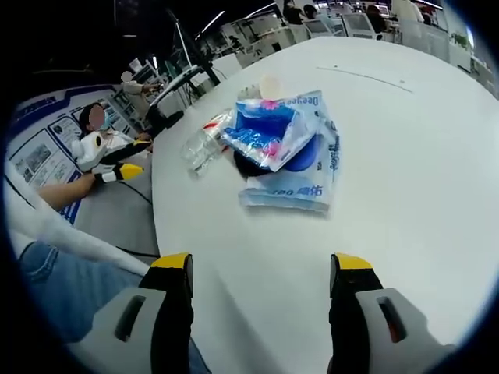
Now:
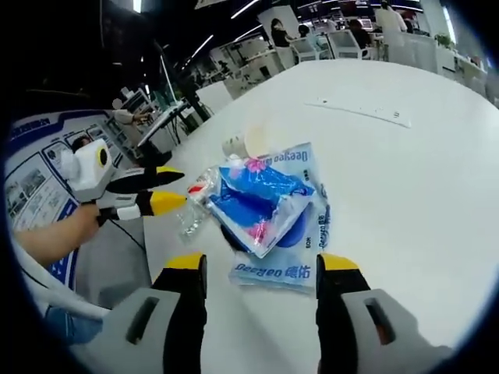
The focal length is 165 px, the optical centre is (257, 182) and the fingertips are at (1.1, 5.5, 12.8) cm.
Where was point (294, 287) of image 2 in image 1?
[305, 204]
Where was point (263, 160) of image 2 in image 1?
[276, 102]
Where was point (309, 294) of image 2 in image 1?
[319, 213]
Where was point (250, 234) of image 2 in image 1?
[264, 152]
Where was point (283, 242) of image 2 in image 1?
[295, 166]
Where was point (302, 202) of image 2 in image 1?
[315, 126]
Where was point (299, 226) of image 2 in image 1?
[310, 151]
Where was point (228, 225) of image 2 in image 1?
[241, 150]
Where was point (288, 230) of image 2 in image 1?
[301, 148]
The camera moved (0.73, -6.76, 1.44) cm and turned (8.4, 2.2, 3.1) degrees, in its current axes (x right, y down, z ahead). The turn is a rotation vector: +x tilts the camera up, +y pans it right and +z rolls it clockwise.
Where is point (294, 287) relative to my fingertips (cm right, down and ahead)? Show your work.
In image 1: (305, 204)
Lens distortion: too large to triangulate
Depth by eye ~ 15.0 cm
Right of the camera ~ 4.0 cm
Down from the camera ~ 11.4 cm
Offset = (right, down, depth) - fingertips = (4.0, 11.4, 15.0) - (1.1, 5.5, 12.8) = (2.9, 5.9, 2.2) cm
Would closing now pinch that exact spot? no
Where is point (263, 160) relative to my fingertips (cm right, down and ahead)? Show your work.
In image 1: (276, 102)
Lens distortion: too large to triangulate
Depth by eye ~ 29.8 cm
Right of the camera = (x - centre x) * depth / focal length = (263 - 257) * 29.8 / 165 = 1.1 cm
Down from the camera = (y - centre y) * depth / focal length = (160 - 182) * 29.8 / 165 = -4.0 cm
Offset = (right, down, depth) - fingertips = (1.1, -4.0, 29.8) - (1.1, 5.5, 12.8) = (0.0, -9.5, 17.0) cm
Would closing now pinch that exact spot? no
